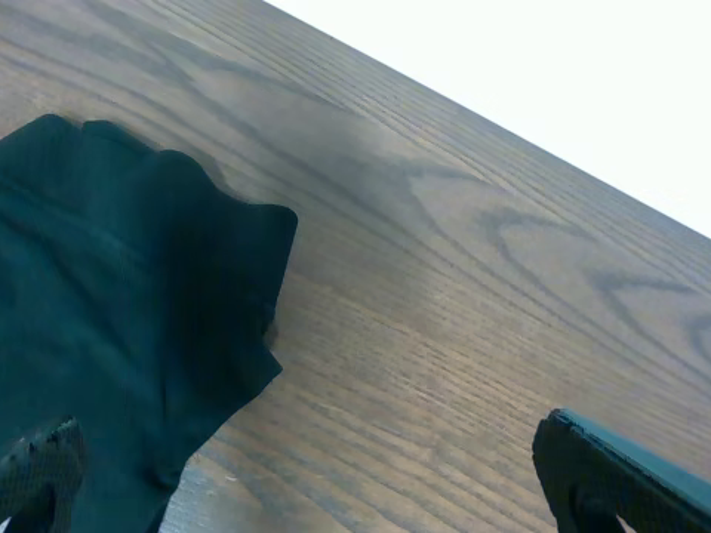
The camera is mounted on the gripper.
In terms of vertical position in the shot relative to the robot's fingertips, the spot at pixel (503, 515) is further down.
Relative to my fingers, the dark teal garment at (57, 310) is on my left.
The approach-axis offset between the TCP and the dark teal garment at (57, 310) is 133 mm.
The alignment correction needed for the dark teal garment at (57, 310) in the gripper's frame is 126 mm left and 51 mm down.
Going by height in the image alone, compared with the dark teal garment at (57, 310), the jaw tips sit lower.
